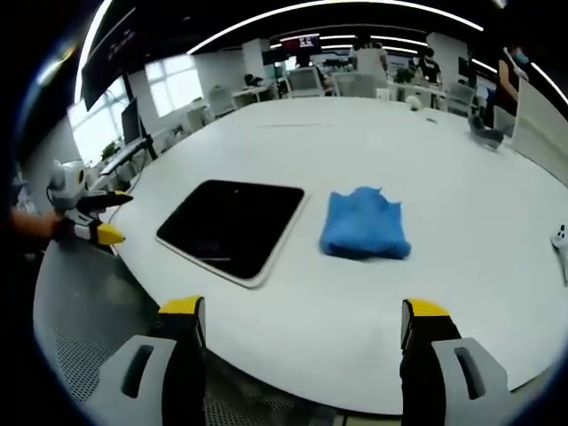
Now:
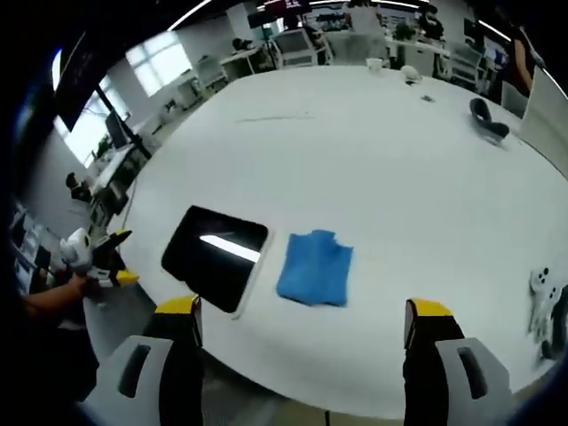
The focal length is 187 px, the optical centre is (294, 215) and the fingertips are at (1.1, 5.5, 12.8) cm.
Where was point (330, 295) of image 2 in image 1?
[391, 240]
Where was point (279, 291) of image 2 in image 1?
[324, 243]
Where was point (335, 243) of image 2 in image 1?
[383, 198]
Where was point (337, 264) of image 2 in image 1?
[389, 215]
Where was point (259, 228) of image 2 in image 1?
[293, 191]
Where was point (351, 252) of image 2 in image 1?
[399, 207]
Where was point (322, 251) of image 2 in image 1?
[371, 205]
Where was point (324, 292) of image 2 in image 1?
[384, 237]
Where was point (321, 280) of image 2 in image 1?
[378, 227]
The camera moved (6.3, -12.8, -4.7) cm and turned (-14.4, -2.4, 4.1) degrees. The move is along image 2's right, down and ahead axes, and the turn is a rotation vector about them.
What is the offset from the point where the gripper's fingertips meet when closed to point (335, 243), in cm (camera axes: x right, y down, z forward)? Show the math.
Match in image 1: (383, 198)
Lens distortion: small
With the camera's turn undone = (383, 198) rotated by (14.4, 2.4, -4.1) degrees = (395, 140)
Parallax in y = 140 - 243 = -103 px
Pixels from centre = 140 - 215 = -75 px
Depth = (focal length * move down - pixels from centre * move ahead) / parallax = (187 * (-12.8) - (-75) * (-4.7)) / (-103) = (-2393.6 - 352.5) / (-103) = -2746.1 / (-103) = 26.7 cm
Right of the camera ~ 6.0 cm
Down from the camera ~ 4.2 cm
Offset = (right, down, depth) - fingertips = (6.0, 4.2, 26.7) - (1.1, 5.5, 12.8) = (4.9, -1.3, 13.9) cm
If I closed now, would that point be between the fingertips? no
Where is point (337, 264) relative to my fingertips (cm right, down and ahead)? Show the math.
Match in image 1: (389, 215)
Lens distortion: small
With the camera's turn undone = (389, 215) rotated by (14.4, 2.4, -4.1) degrees = (401, 159)
Parallax in y = 159 - 264 = -105 px
Pixels from centre = 159 - 215 = -56 px
Depth = (focal length * move down - pixels from centre * move ahead) / parallax = (187 * (-12.8) - (-56) * (-4.7)) / (-105) = (-2393.6 - 263.2) / (-105) = -2656.8 / (-105) = 25.3 cm
Right of the camera ~ 6.0 cm
Down from the camera ~ 6.9 cm
Offset = (right, down, depth) - fingertips = (6.0, 6.9, 25.3) - (1.1, 5.5, 12.8) = (4.9, 1.4, 12.5) cm
If I closed now, would that point be between the fingertips? no
